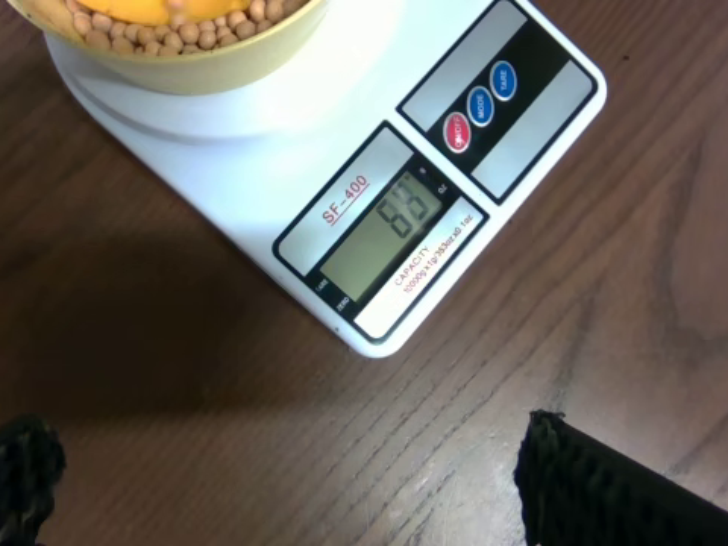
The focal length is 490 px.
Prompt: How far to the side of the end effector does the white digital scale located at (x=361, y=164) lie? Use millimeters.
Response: right 26 millimeters

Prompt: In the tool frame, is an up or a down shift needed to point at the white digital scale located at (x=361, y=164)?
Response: up

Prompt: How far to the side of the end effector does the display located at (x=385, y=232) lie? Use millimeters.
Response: right 34 millimeters

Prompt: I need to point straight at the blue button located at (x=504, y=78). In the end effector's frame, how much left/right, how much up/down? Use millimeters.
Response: right 83 millimeters, up 56 millimeters

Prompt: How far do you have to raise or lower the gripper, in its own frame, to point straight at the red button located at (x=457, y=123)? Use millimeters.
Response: up 41 millimeters

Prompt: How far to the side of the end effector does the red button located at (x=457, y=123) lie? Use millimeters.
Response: right 63 millimeters

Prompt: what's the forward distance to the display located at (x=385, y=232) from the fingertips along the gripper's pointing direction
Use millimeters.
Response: 98 millimeters

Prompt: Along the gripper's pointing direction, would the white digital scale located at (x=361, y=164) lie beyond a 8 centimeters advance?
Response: yes

